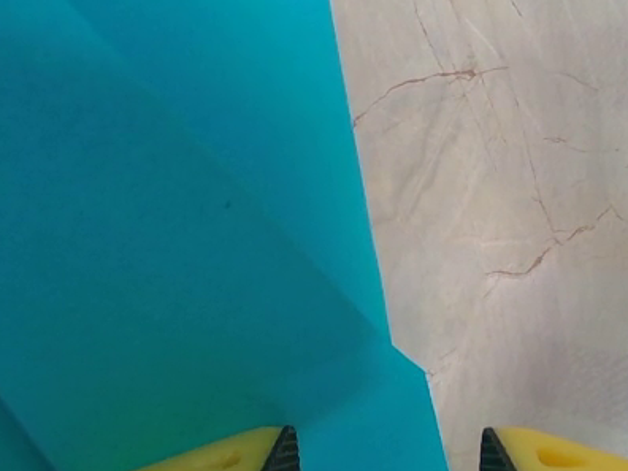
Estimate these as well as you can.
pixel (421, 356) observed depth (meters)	0.125
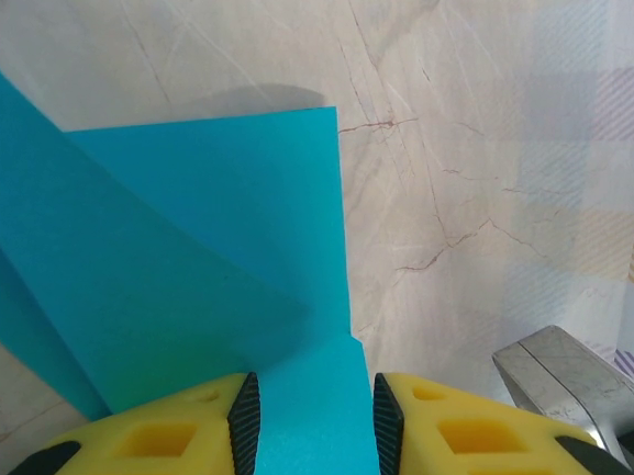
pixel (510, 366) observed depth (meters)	0.132
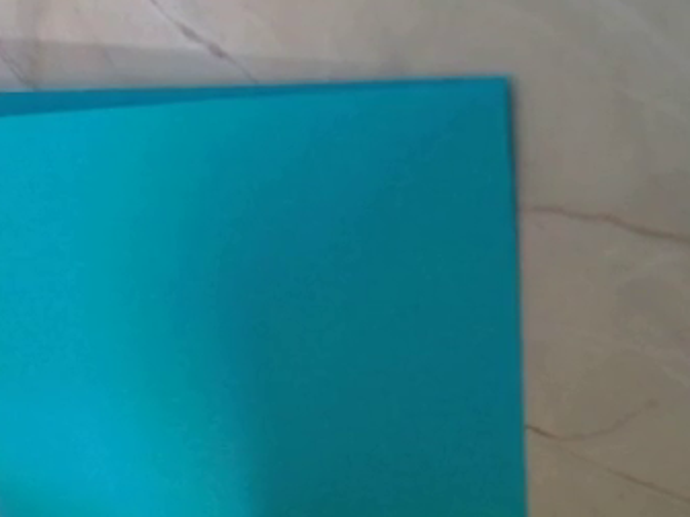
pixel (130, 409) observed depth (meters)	0.090
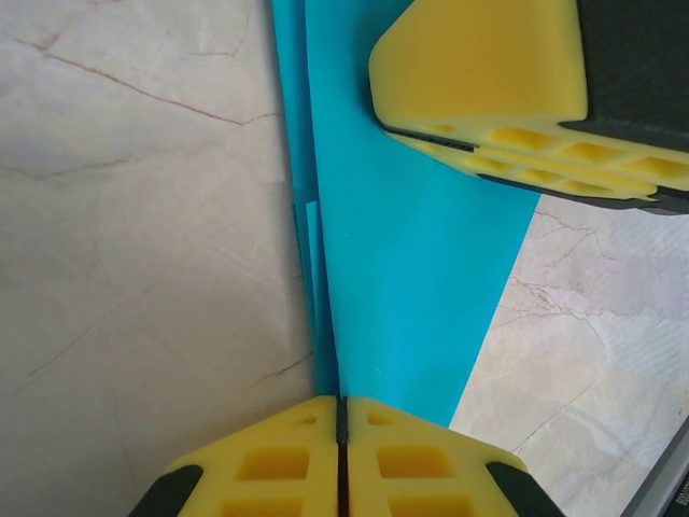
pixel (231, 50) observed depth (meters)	0.076
